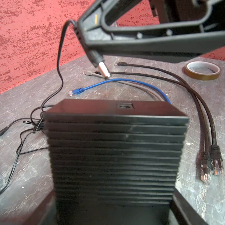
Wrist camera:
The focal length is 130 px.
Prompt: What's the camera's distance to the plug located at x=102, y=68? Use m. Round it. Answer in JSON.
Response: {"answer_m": 0.08}

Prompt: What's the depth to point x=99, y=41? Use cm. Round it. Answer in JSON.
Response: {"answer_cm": 7}

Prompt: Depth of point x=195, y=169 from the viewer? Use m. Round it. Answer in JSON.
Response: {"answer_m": 0.19}

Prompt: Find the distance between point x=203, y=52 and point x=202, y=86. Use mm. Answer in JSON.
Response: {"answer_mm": 330}

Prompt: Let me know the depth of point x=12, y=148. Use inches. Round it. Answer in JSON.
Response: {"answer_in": 10}

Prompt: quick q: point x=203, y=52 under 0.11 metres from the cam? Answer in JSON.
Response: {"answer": true}

